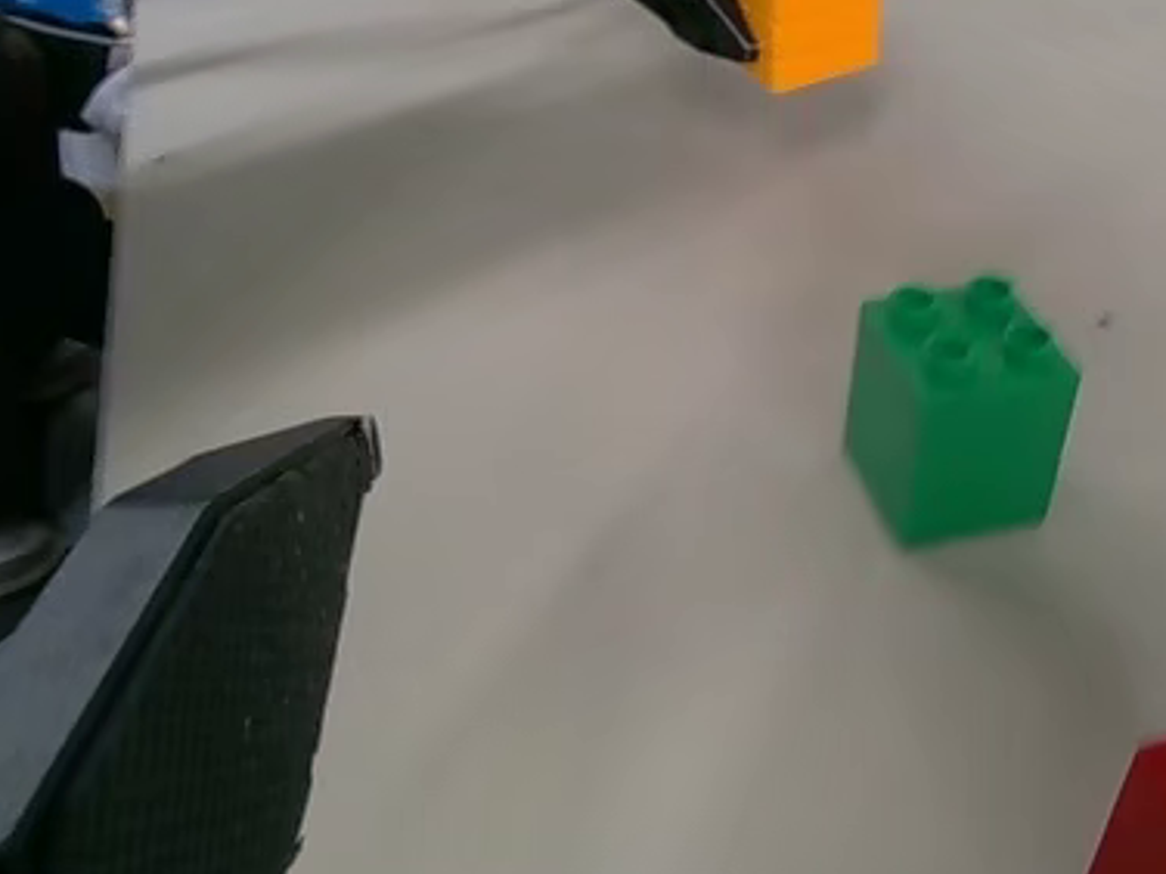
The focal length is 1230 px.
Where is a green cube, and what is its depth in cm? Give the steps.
Pixel: (962, 413)
Opposite edges: (962, 283), (962, 537)
Apparent span = 537 - 283 = 254 px
Actual span ≈ 4.7 cm
Depth = focal length · actual span / apparent span = 1230 · 4.7 / 254 = 22.8 cm
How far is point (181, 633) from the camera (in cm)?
6.7
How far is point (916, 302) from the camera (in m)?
0.226
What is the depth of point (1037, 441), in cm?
22.1
